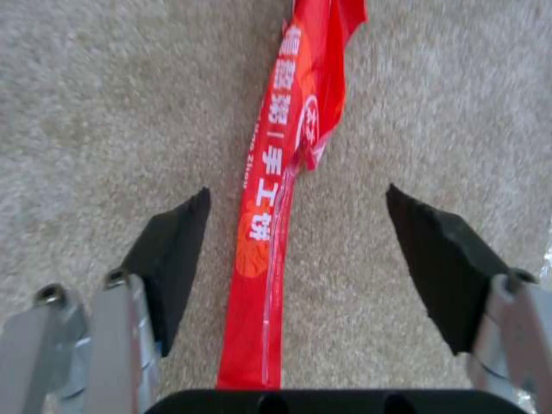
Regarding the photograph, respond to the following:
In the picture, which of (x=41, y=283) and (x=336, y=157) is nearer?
(x=41, y=283)

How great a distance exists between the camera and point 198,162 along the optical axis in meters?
0.18

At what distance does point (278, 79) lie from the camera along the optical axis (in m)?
0.17

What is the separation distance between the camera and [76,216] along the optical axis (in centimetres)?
16.4

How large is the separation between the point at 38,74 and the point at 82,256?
0.08m

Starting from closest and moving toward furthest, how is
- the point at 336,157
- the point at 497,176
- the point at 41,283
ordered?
the point at 41,283 → the point at 336,157 → the point at 497,176

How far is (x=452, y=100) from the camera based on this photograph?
0.878 ft

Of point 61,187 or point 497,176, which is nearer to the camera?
point 61,187

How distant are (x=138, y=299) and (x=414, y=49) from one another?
27.0cm

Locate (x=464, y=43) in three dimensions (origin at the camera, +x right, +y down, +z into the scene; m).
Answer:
(0.184, -0.120, 0.273)

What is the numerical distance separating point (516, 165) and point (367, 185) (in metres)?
0.19

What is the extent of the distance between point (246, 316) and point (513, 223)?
0.984 feet

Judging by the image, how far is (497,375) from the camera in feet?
0.27

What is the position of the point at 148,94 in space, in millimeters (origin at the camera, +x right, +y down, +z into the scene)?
(-80, -53, 174)

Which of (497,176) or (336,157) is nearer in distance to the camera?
(336,157)

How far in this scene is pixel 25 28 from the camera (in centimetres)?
15.6

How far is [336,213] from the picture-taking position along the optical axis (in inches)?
8.86

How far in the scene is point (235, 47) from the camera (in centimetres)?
19.3

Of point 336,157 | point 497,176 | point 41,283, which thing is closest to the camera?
point 41,283

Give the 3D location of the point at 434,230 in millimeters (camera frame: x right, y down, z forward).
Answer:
(58, 7, 103)

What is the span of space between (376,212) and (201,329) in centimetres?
15.6

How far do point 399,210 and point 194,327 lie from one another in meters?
0.14

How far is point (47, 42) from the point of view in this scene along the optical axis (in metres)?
0.16
